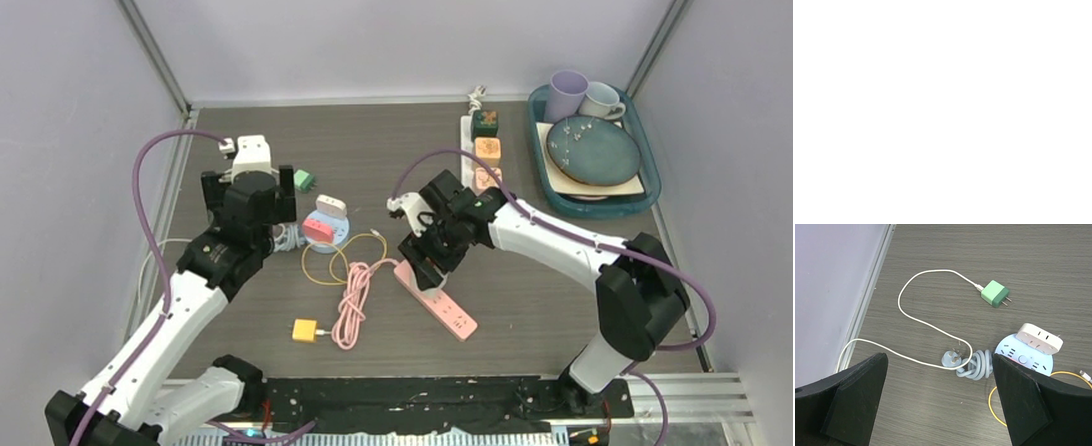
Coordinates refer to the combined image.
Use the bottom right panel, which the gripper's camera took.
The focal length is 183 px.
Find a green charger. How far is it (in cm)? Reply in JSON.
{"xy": [994, 294], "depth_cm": 37.0}
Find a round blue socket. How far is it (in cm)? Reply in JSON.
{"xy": [1025, 359], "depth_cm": 32.0}
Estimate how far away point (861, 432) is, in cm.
10.3
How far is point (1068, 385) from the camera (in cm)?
8.3
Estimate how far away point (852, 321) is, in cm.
49.1
